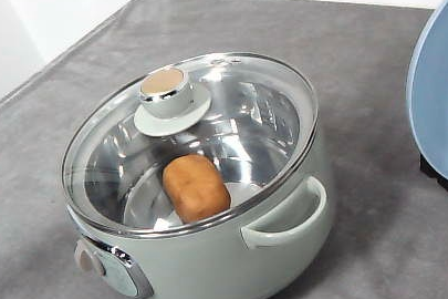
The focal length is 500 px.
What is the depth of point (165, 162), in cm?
56.2
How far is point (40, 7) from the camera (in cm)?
145.2
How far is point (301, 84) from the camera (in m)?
0.449
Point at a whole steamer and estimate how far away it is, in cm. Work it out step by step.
Location: (207, 270)
Endpoints: (69, 213), (328, 161)
Size in pixels = √((328 - 69)² + (213 - 161)²) = 264 px
Physical size ≈ 22.7 cm
Depth = focal length · physical size / size in pixels = 500 · 22.7 / 264 = 43.0 cm
